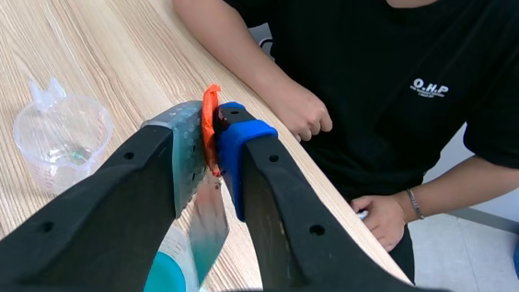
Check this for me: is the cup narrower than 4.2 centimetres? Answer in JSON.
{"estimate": false}
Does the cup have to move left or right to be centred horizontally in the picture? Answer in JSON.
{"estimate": "right"}
